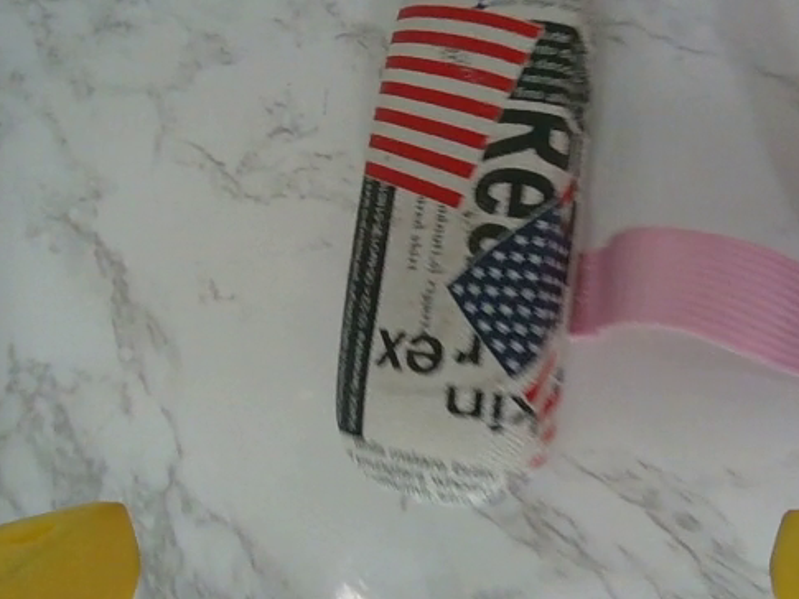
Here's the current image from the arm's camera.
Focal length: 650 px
how far to the flag-printed pencil case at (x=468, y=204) from the fingertips
(in inches)
3.5 in
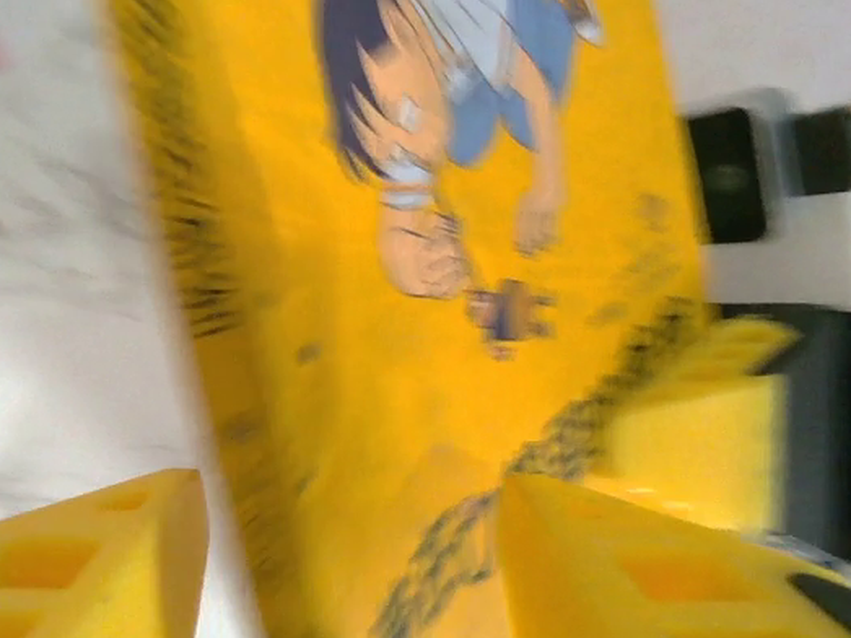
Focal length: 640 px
how far to the yellow cover at (x=448, y=244) from the fingertips
(in inches)
1.9 in
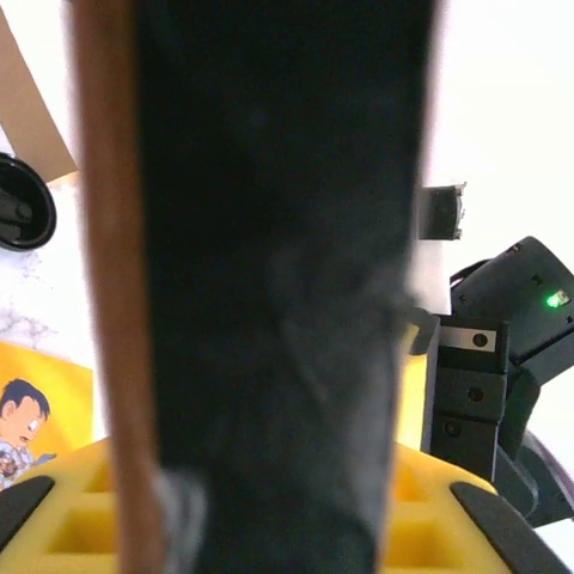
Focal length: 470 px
how far to the black round cap from the fingertips
(in inches)
15.7 in
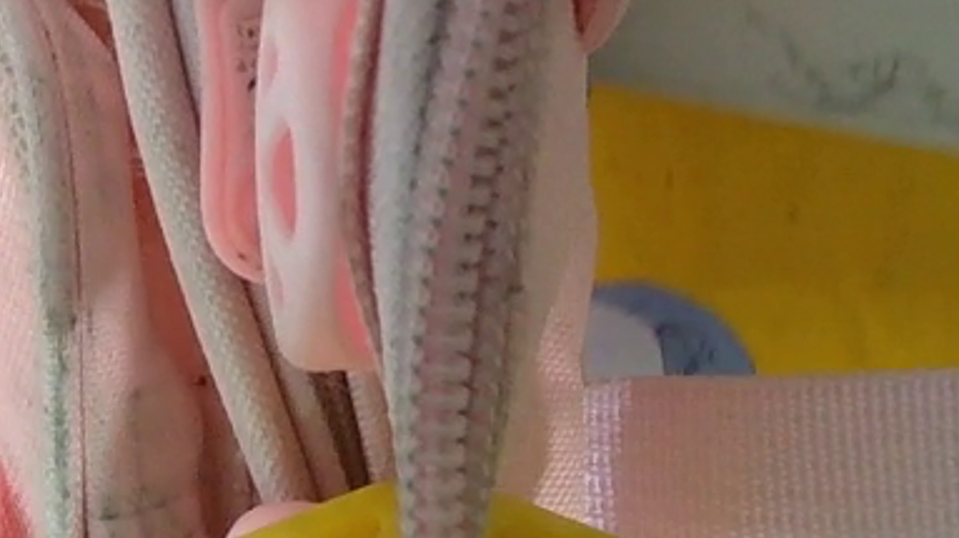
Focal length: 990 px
how far to the pink strap from the fingertips
(in inches)
2.4 in
